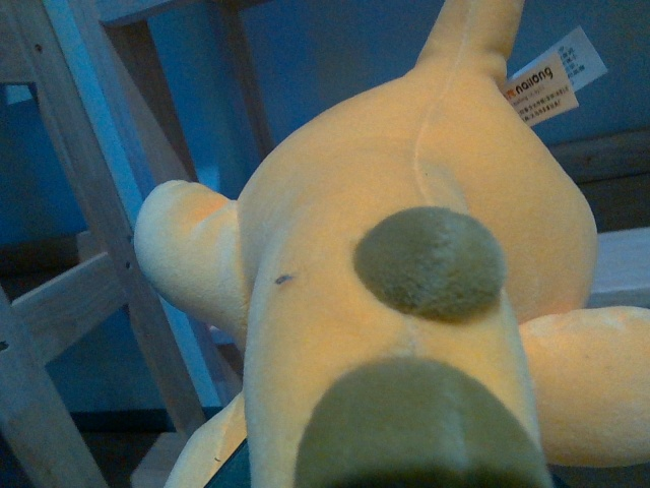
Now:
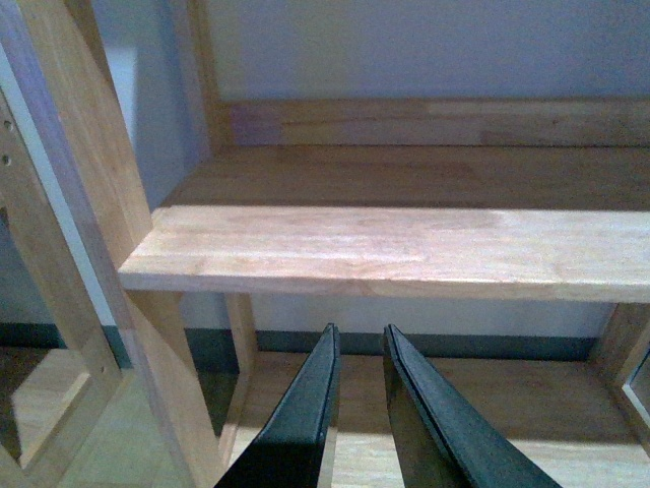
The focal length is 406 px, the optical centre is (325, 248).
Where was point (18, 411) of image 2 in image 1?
out of view
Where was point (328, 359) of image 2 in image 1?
on the gripper
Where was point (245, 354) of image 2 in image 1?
hidden
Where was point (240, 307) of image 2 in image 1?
hidden
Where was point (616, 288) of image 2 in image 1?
out of view
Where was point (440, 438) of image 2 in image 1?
on the gripper
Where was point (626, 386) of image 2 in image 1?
out of view
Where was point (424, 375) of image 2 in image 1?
on the gripper
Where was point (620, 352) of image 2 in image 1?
out of view
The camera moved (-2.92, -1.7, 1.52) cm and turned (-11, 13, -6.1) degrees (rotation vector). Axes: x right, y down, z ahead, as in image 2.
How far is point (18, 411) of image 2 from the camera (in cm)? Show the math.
In image 1: out of view, so can't triangulate
Estimated depth ≈ 67.8 cm
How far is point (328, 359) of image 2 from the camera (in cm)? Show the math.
In image 1: it moves with the camera, so can't triangulate
Estimated depth ≈ 8.3 cm
